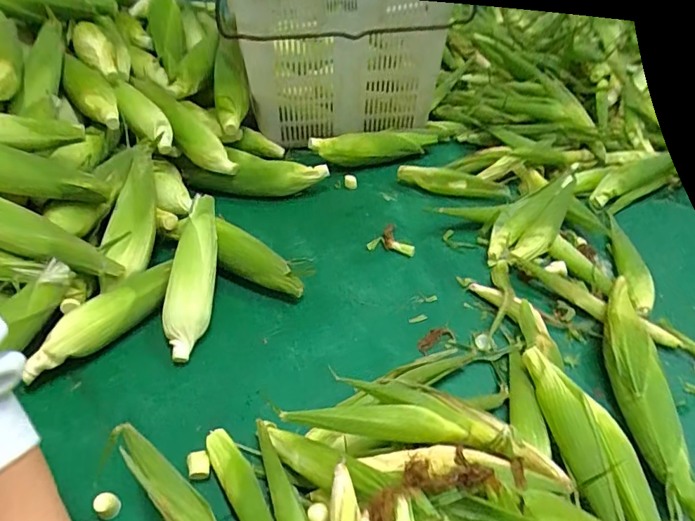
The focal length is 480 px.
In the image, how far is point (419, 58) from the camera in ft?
3.28

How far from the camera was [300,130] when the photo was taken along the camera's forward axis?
1062 mm

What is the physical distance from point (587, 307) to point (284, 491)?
0.51 meters

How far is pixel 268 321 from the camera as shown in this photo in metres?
0.72

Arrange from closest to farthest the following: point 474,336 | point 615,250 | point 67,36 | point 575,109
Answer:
point 474,336 → point 615,250 → point 67,36 → point 575,109

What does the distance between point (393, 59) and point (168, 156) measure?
493 millimetres

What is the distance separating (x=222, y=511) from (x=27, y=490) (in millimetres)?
270

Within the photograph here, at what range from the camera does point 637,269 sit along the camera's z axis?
77.5 centimetres

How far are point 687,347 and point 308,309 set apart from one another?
21.54 inches

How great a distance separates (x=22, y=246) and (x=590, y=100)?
1222 millimetres

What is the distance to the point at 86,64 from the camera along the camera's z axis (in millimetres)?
864

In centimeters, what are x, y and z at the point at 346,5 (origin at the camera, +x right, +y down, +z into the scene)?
(-0.2, -66.4, 125.4)

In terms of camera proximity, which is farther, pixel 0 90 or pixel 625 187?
pixel 625 187

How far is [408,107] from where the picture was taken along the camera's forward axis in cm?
107.5

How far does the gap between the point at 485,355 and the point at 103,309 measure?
0.53 metres

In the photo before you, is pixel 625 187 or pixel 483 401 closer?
pixel 483 401

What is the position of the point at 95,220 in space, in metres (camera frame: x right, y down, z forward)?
(-0.390, -0.063, 0.746)

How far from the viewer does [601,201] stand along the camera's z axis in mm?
932

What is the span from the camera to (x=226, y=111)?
3.070 feet

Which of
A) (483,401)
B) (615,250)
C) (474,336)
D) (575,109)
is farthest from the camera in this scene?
(575,109)

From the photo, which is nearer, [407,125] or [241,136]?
[241,136]

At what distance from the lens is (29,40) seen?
885 millimetres

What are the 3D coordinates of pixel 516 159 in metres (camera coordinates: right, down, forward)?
(0.350, -0.208, 0.995)
